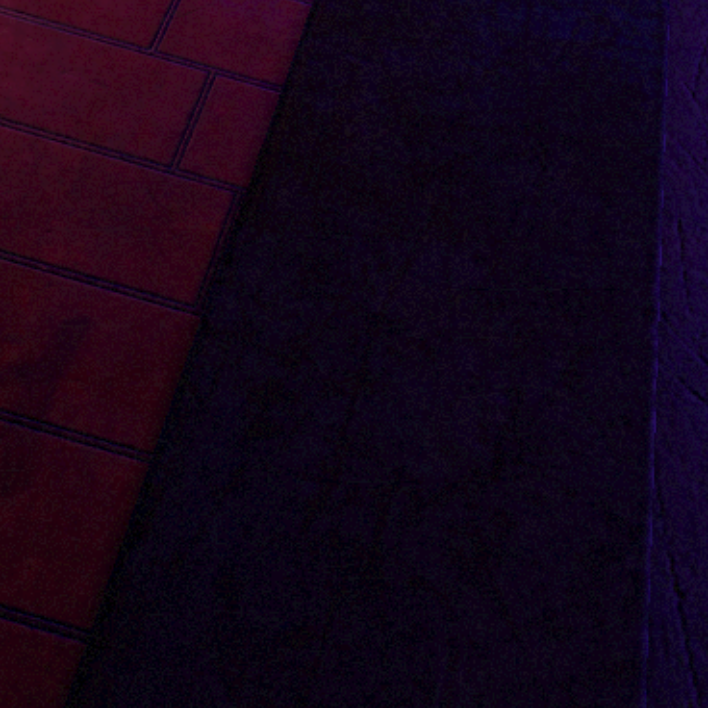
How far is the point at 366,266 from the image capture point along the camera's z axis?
1.78 metres

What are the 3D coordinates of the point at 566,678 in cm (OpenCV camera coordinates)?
(47, 74, 146)

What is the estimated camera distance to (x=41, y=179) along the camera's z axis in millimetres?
2004

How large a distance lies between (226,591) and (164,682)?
22 cm

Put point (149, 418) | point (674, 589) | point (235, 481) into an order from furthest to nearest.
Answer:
1. point (674, 589)
2. point (149, 418)
3. point (235, 481)

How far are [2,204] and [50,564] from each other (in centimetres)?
119

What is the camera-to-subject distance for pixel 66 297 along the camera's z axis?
1861 mm

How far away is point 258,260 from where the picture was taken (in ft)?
5.60

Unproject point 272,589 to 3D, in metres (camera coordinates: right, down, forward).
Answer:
(-0.19, 0.54, 1.38)

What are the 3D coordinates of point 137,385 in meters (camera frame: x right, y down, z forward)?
(-0.67, 0.10, 1.81)

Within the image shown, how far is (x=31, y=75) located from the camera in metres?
2.16

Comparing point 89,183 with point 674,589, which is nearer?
point 89,183

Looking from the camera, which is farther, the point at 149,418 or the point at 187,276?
the point at 187,276

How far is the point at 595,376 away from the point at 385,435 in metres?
0.63

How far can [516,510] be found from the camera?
5.22 ft

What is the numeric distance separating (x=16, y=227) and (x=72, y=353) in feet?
1.63

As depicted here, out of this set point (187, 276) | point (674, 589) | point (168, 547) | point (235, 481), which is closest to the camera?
point (168, 547)

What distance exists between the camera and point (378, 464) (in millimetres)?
1554

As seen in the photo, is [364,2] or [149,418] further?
[364,2]

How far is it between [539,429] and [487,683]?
0.63m

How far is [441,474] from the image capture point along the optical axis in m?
1.58

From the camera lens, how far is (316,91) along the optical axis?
1991mm

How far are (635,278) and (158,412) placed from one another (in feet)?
4.82
